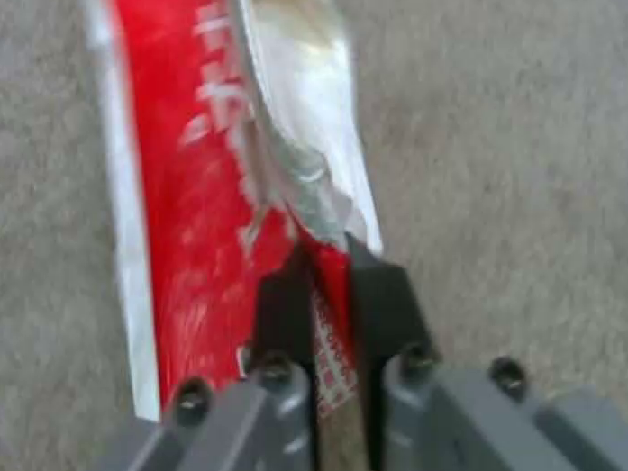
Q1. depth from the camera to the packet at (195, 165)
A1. 14.4 cm.

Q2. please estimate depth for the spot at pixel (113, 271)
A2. 14.8 cm.

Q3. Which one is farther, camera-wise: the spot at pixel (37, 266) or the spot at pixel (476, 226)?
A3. The spot at pixel (476, 226).

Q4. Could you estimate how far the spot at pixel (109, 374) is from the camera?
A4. 14.0 cm.

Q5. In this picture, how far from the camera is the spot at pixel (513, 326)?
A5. 16.3 cm.

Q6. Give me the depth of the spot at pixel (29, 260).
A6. 14.4 cm.

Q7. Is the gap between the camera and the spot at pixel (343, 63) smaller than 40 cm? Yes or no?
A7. Yes.

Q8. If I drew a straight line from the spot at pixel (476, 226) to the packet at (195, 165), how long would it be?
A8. 10.6 cm.

